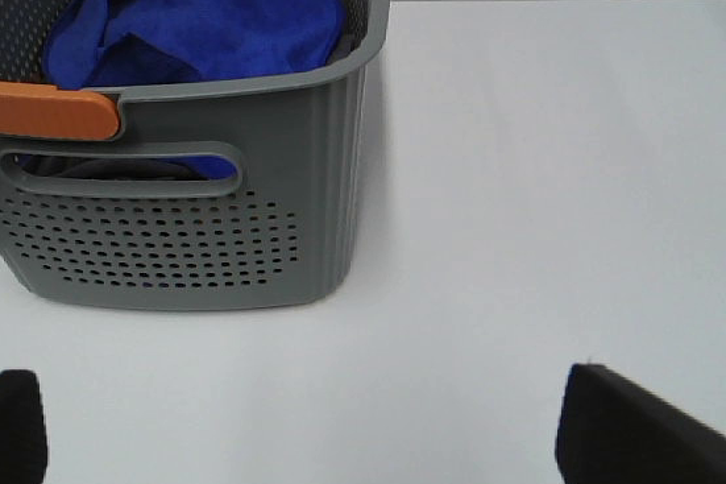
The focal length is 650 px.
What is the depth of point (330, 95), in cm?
29.7
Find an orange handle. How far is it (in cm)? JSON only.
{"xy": [1, 100], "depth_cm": 28.4}
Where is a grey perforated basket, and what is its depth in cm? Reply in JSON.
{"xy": [173, 240], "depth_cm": 36.9}
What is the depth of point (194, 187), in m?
0.333
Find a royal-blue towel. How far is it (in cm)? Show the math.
Location: (193, 21)
Endpoints: (57, 22), (344, 22)
Apparent size = 344 - 57 = 287 px
True size ≈ 22.9 cm
Distance = focal length * true size / apparent size = 650 * 22.9 / 287 = 51.9 cm
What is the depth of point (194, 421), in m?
0.387
